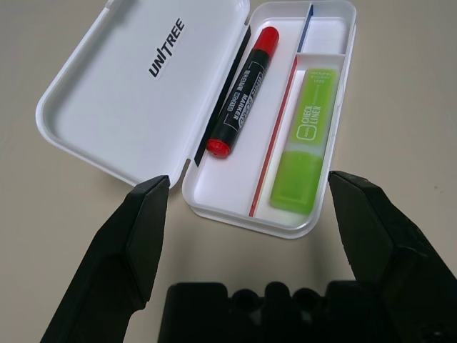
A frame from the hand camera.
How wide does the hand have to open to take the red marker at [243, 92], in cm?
Something like 1.7 centimetres.
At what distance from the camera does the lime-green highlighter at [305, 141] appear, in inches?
It's about 7.1 inches away.
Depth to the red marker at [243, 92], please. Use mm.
It's roughly 206 millimetres from the lens.
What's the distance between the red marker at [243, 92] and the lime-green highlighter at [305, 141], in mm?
Roughly 60 millimetres in a straight line.
